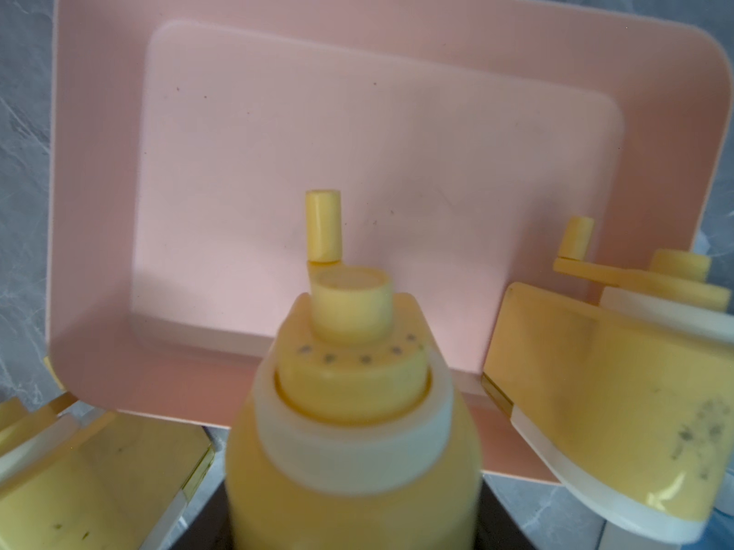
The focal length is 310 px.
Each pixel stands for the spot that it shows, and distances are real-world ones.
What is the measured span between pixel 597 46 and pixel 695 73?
4.0 centimetres

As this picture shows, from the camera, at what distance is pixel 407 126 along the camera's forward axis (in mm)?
160

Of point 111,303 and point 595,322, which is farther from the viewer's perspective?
point 111,303

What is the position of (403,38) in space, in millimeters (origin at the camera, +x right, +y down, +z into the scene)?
(17, -105, 144)

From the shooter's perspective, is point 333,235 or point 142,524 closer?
point 333,235

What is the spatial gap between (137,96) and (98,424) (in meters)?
0.148

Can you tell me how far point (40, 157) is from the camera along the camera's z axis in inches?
6.31

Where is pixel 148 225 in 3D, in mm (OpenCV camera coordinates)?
(-121, -26, 165)

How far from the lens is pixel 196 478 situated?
165 mm

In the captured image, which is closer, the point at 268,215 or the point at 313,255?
the point at 313,255

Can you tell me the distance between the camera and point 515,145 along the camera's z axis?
6.45 inches

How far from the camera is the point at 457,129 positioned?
0.530ft

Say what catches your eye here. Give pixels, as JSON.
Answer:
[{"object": "yellow held sharpener", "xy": [352, 428]}]

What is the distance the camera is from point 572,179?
0.168 meters

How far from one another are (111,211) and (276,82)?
104 mm

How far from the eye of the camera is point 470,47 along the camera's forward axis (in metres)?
0.145

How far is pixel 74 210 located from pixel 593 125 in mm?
256

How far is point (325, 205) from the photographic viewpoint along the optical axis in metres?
0.087
